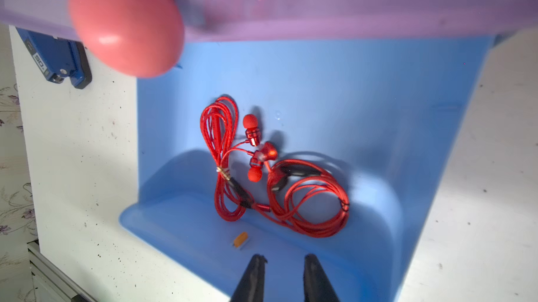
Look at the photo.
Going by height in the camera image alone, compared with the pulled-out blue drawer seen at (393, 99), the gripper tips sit lower.
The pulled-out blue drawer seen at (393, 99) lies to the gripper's right.
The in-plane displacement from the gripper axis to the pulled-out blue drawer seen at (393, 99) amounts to 0.070m to the right and 0.060m up.
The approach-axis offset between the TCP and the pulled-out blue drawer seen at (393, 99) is 0.062m.
